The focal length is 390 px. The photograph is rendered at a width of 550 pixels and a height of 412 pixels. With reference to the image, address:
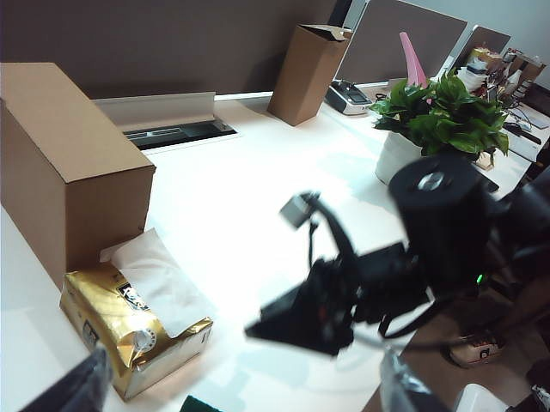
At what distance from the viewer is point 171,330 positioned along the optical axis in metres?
0.397

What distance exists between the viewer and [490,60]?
2.428 metres

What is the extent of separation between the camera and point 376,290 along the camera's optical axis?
0.315 metres

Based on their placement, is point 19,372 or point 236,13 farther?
point 236,13

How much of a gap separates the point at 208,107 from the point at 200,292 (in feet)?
1.914

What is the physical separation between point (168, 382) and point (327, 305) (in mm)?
228

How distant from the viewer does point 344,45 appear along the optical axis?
1.041 meters

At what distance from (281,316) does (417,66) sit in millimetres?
976

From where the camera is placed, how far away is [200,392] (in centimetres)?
42.1

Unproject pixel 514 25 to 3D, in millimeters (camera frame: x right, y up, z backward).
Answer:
(1699, 1334, -2861)

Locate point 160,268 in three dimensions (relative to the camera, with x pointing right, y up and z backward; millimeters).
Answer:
(-142, -71, -456)

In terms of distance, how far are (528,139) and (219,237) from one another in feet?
6.615

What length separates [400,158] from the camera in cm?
93.6

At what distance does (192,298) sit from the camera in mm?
454

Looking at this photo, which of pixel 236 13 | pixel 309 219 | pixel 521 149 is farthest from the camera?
pixel 521 149

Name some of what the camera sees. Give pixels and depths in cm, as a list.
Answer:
- potted plant [438,112]: 85.8 cm
- tissue pack [130,322]: 38.9 cm

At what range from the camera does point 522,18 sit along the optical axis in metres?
2.823

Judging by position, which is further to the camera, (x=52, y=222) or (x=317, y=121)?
(x=317, y=121)
